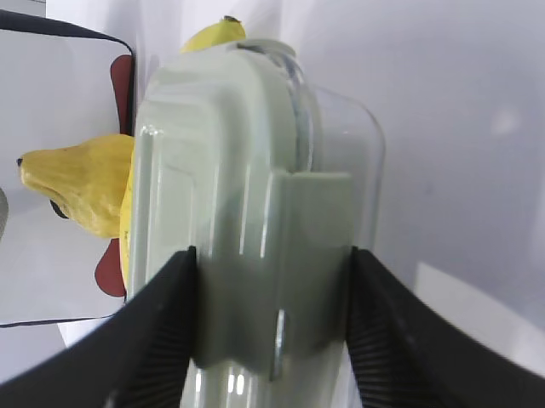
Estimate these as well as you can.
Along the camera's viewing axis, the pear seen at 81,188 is 0.27 meters out.
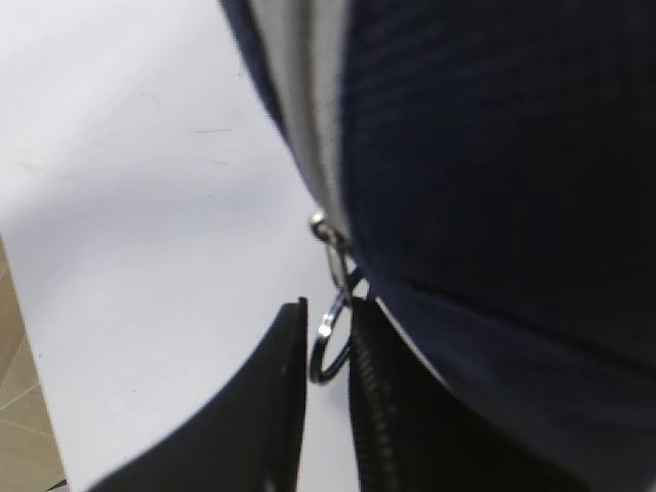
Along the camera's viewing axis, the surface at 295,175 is 0.21 meters out.
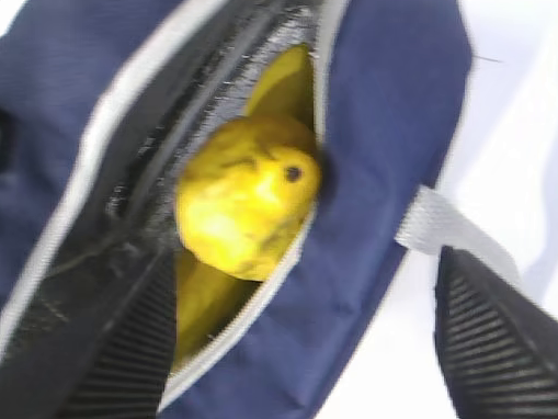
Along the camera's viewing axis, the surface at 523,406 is 0.08 meters out.
